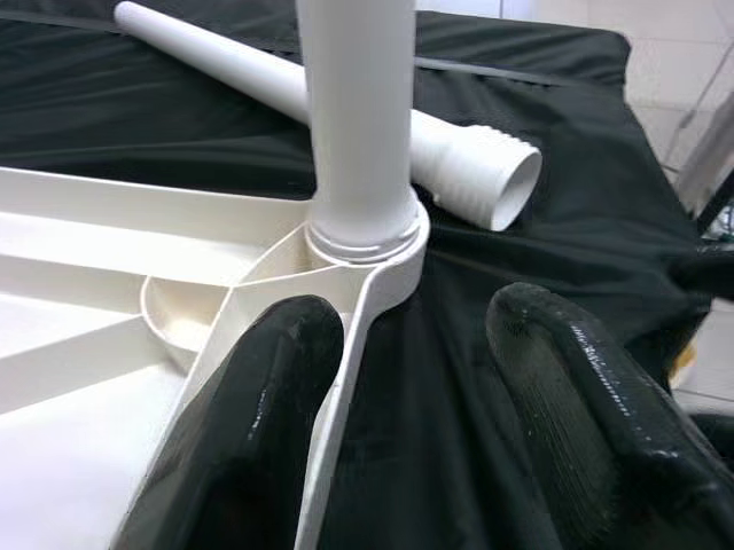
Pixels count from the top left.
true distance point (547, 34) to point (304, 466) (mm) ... 407
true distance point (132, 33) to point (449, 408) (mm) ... 425
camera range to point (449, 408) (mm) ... 173
